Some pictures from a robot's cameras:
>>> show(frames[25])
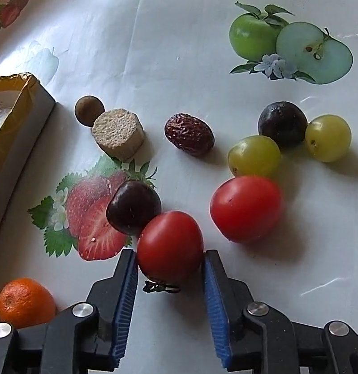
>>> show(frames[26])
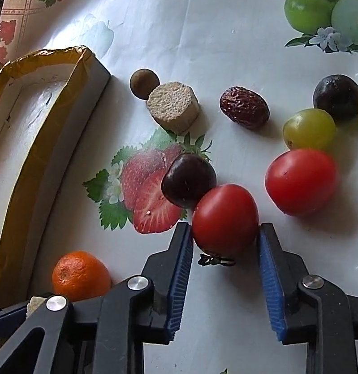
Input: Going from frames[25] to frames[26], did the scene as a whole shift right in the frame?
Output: Yes
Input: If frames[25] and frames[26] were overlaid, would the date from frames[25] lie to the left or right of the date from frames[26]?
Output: Left
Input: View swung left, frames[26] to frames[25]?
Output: No
